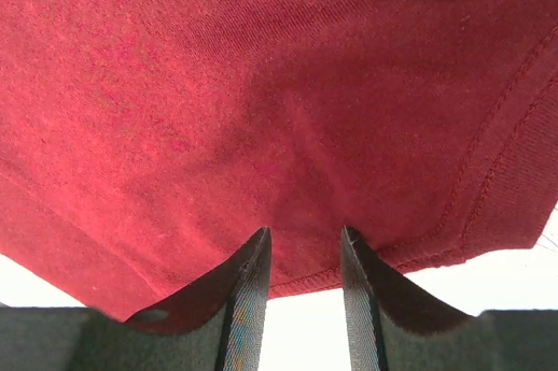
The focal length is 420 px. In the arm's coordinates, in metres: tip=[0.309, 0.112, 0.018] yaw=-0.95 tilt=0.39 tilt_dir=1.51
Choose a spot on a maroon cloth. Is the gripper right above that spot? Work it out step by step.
Maroon cloth: pixel (186, 85)
Where the gripper would land: (307, 229)
Error right in the image ≈ -0.038 m
Error up in the image ≈ 0.052 m
Image right, in the arm's axes = (cos(yaw), sin(yaw)) = (cos(-0.95), sin(-0.95)) = (0.582, -0.813)
Image up, in the arm's axes = (-sin(yaw), cos(yaw)) = (0.813, 0.582)
Move = error right · image right + error up · image up = -0.038 · (0.582, -0.813) + 0.052 · (0.813, 0.582) = (0.020, 0.061) m
New position = tip + move = (0.309, 0.112) + (0.020, 0.061) = (0.329, 0.173) m
Distance to move = √(0.020² + 0.061²) = 0.064 m
Lined up (within 0.02 m)? 0.064 ≥ 0.02, so no
